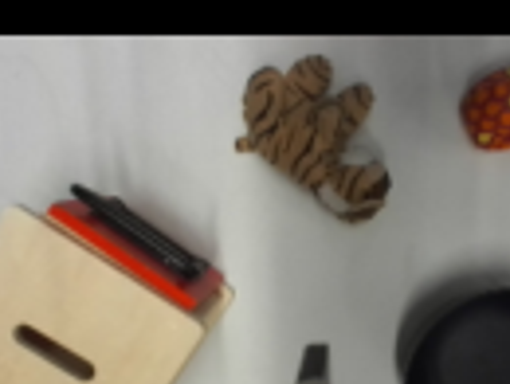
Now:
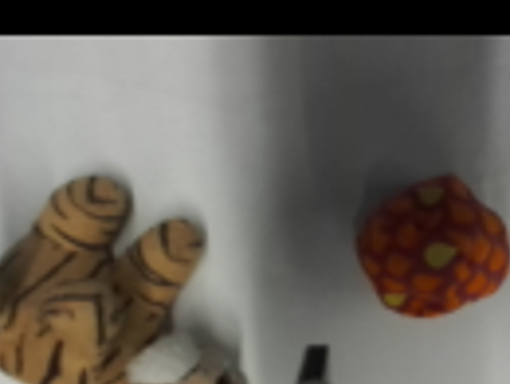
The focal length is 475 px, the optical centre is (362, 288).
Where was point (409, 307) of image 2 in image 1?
[493, 143]
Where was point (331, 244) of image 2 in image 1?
[444, 110]
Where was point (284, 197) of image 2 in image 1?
[419, 79]
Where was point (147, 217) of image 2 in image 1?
[339, 85]
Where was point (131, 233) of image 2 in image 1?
[328, 94]
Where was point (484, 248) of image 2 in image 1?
out of view
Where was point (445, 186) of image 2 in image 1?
out of view
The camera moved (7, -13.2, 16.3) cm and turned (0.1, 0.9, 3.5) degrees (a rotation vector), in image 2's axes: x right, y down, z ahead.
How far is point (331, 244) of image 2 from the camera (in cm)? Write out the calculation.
Match in image 1: (444, 110)
Lens distortion: small
Without the rotation = (444, 110) rotated by (-0.1, -0.9, -3.5) degrees = (425, 107)
Parallax in y = 107 - 244 = -137 px
Pixels from centre = 107 - 288 = -181 px
Depth = (focal length * move down - pixels from centre * move ahead) / parallax = (475 * (-13.2) - (-181) * 16.3) / (-137) = (-6270 - (-2950.3)) / (-137) = -3319.7 / (-137) = 24.2 cm
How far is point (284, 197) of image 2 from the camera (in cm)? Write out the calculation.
Match in image 1: (419, 79)
Lens distortion: small
Without the rotation = (419, 79) rotated by (-0.1, -0.9, -3.5) degrees = (399, 77)
Parallax in y = 77 - 197 = -120 px
Pixels from centre = 77 - 288 = -211 px
Depth = (focal length * move down - pixels from centre * move ahead) / parallax = (475 * (-13.2) - (-211) * 16.3) / (-120) = (-6270 - (-3439.3)) / (-120) = -2830.7 / (-120) = 23.6 cm
